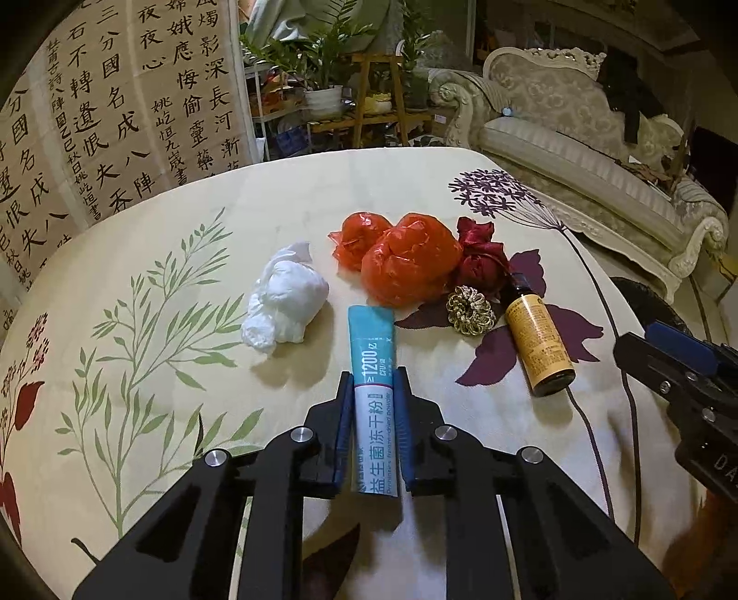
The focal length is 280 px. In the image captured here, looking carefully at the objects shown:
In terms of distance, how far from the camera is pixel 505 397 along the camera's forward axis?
0.407ft

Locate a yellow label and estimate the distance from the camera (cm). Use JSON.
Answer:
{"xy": [540, 342], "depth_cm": 12.2}

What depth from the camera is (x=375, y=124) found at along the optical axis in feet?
3.416

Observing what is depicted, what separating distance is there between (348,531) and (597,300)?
214mm

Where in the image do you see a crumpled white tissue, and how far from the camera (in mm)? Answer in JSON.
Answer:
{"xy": [286, 300], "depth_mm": 127}

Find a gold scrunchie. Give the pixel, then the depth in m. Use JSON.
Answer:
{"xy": [471, 309], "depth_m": 0.141}

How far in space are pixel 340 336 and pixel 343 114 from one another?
3.738ft

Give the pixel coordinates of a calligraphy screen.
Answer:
[106, 116]

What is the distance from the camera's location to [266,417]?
120 millimetres

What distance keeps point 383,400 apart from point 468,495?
0.200 feet

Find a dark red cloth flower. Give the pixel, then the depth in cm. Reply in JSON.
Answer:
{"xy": [480, 252], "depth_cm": 15.1}

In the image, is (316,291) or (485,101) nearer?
(316,291)

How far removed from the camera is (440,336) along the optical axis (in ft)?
0.484

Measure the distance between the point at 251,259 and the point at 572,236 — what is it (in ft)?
0.920

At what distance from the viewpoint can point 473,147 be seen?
1297 millimetres

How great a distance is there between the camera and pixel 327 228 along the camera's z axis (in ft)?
0.697

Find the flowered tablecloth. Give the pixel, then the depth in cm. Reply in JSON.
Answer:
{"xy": [162, 393], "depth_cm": 12.3}

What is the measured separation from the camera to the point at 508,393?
12.5 centimetres

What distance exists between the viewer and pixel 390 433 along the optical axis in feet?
0.344

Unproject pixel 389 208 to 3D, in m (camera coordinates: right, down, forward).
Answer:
(0.015, -0.086, 0.230)

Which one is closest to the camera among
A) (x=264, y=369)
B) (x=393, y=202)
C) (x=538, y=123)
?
(x=264, y=369)

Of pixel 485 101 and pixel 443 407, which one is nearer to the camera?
pixel 443 407

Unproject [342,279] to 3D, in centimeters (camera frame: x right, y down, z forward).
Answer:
(-1.9, -1.9, 17.6)
